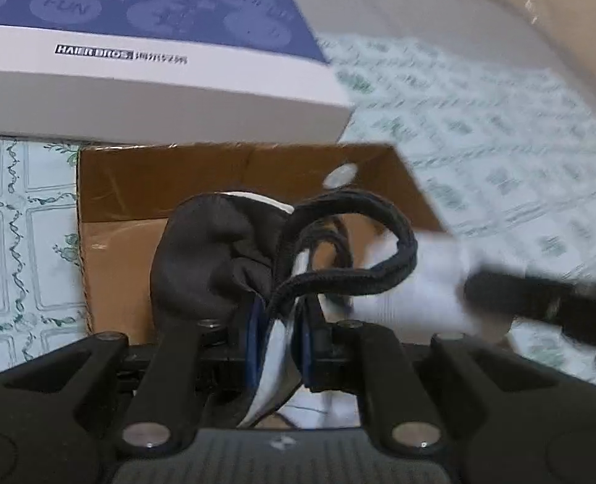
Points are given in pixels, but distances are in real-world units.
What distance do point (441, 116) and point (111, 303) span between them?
1.360ft

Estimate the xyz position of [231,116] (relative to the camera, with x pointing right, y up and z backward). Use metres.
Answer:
(-0.048, 0.089, -0.317)

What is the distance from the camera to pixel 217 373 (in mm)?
88

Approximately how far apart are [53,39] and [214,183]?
16.1 cm

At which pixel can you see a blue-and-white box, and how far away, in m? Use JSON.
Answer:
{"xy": [122, 47], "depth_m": 0.291}

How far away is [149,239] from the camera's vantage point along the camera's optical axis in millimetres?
274

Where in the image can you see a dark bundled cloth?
(221, 263)

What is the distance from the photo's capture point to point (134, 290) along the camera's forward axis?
0.823ft

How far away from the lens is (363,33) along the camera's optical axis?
1.935 feet

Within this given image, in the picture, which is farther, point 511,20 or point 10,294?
point 511,20

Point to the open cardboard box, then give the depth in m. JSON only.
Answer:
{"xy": [122, 195], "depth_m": 0.254}

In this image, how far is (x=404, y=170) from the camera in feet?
1.01

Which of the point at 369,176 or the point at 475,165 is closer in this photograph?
the point at 369,176

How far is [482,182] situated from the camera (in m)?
0.44

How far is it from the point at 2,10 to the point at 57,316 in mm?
243

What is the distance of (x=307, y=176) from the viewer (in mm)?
312

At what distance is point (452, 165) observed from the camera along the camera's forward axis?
0.44 metres

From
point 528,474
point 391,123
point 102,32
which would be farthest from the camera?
point 391,123

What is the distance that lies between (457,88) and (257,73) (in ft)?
1.18

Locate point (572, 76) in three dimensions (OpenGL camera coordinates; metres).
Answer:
(0.707, 0.400, -0.966)
